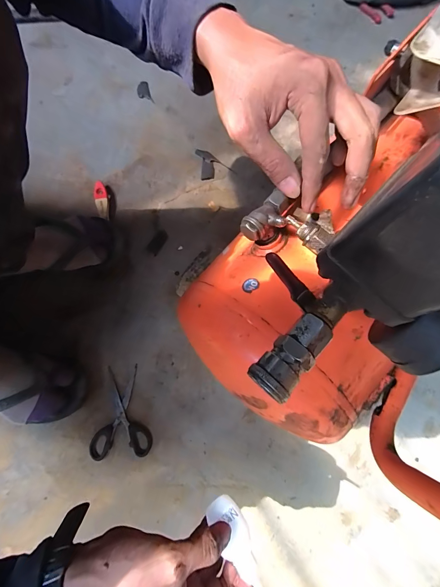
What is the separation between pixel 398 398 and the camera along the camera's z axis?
263mm

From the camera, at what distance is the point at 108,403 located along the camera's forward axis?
0.475 metres

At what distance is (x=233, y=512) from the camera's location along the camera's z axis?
26.6cm

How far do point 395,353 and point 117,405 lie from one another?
0.441 metres

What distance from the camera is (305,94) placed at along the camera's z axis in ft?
0.603

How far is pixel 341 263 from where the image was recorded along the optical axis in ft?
0.430

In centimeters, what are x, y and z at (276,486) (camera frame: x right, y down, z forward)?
(8.7, 29.9, 44.6)

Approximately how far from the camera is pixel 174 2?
0.695 feet

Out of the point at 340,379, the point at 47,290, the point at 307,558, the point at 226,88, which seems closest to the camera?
the point at 226,88

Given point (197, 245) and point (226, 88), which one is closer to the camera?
point (226, 88)

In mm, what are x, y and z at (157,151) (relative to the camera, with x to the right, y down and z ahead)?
(-133, -305, 615)

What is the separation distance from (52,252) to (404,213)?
0.543 m

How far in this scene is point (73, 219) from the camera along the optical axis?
1.748 ft

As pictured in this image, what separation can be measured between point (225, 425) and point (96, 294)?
0.323 metres

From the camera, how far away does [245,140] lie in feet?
0.695

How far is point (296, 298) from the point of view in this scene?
168mm

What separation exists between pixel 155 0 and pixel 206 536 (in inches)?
16.44

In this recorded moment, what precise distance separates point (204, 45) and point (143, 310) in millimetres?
397

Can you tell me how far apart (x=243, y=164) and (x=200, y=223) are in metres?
0.162

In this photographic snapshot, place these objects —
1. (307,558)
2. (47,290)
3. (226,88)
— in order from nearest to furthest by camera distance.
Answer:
(226,88)
(307,558)
(47,290)

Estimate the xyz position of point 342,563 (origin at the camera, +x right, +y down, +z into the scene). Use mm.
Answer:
(179, 396, 422)

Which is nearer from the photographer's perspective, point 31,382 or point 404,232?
point 404,232

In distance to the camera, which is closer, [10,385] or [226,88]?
[226,88]
